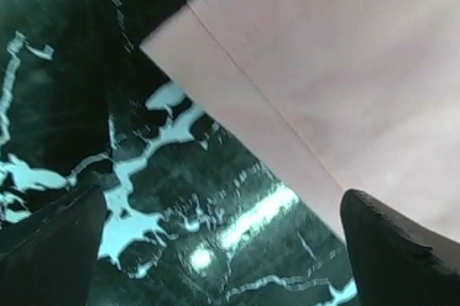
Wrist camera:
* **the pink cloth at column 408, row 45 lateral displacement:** right: 5.9 centimetres
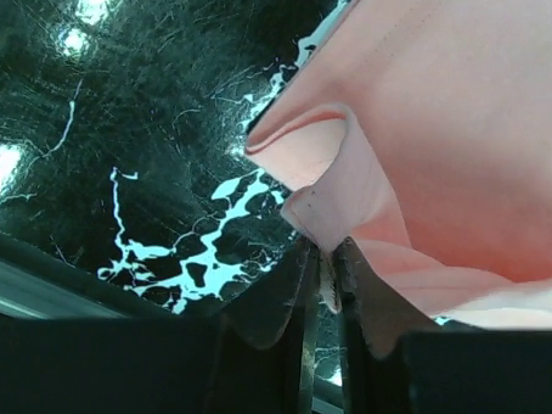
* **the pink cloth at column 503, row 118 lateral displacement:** right: 7.0 centimetres
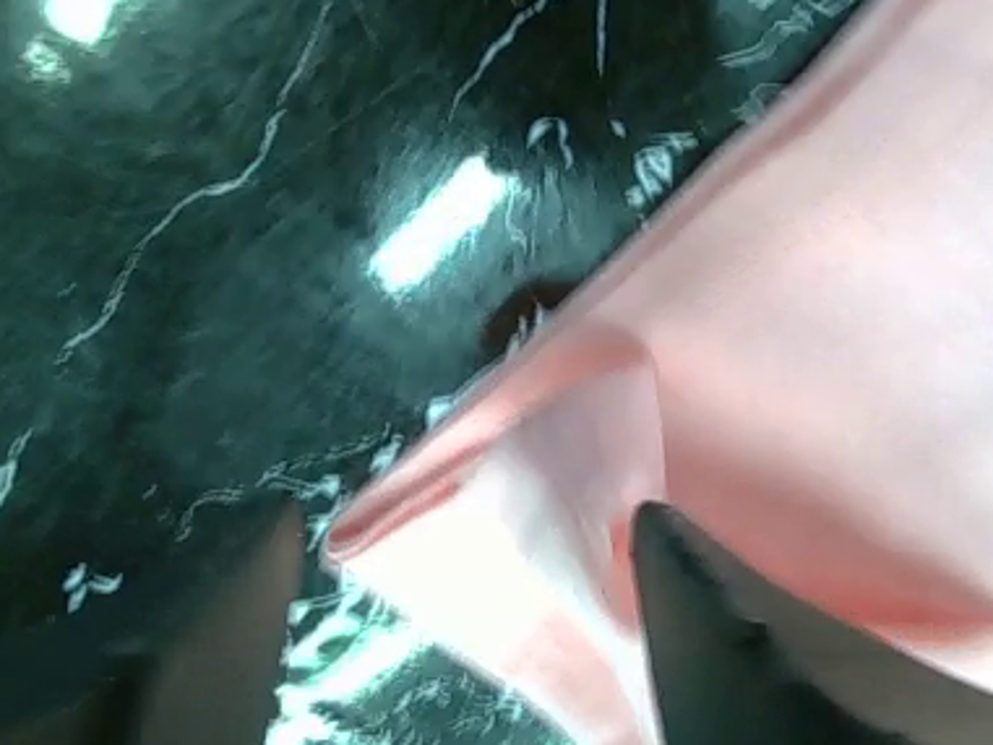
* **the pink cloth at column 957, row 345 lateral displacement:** right: 8.7 centimetres
